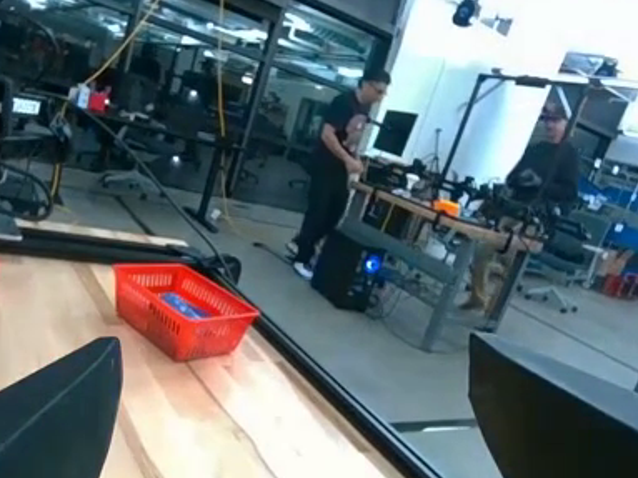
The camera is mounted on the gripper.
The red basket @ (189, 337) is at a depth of 57.7 cm.
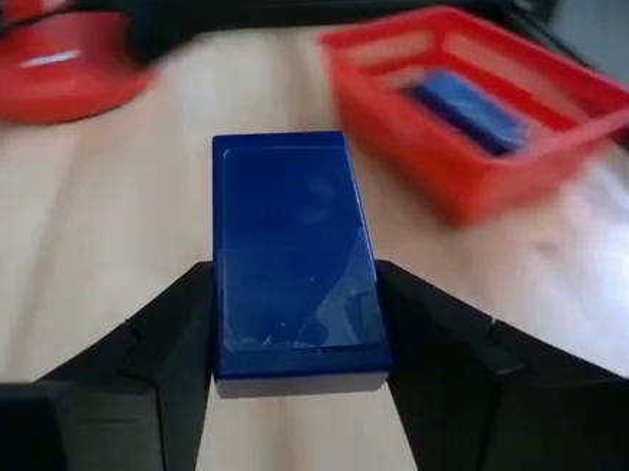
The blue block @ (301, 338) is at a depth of 8.8 cm.
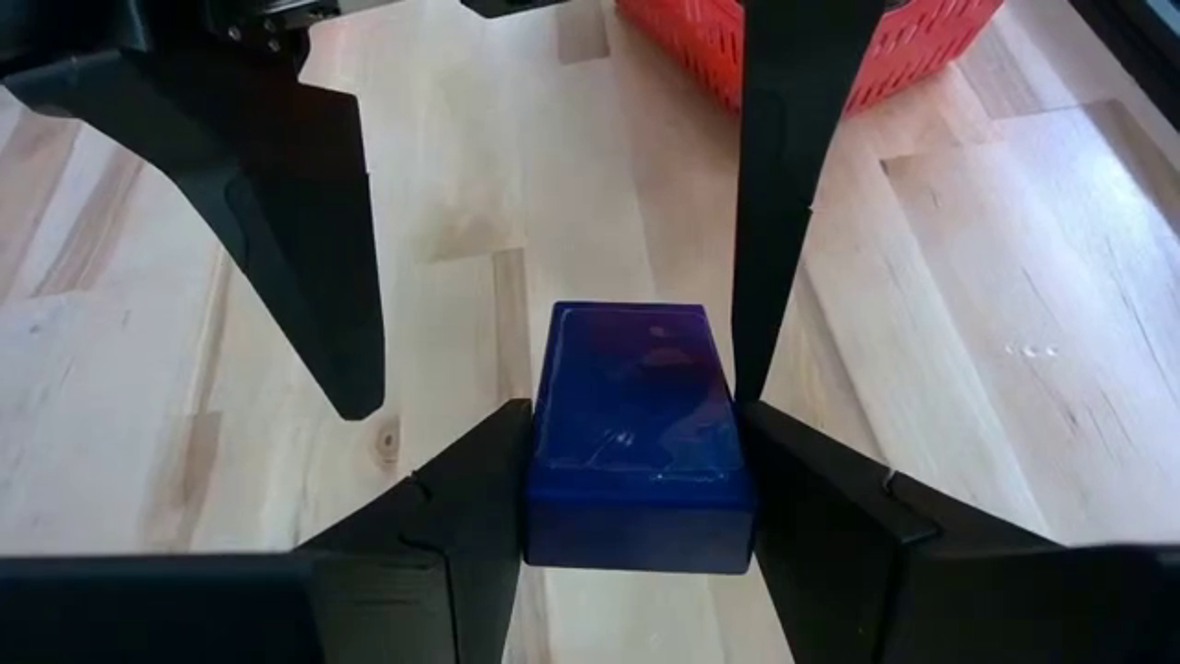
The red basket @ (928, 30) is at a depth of 19.7 cm.
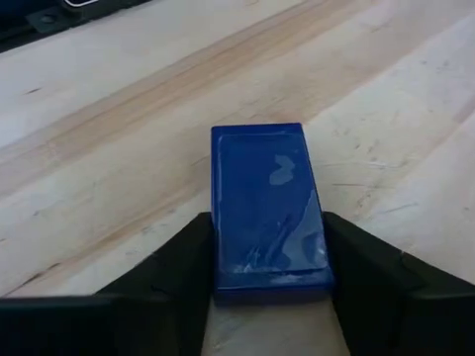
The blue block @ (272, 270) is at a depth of 8.2 cm.
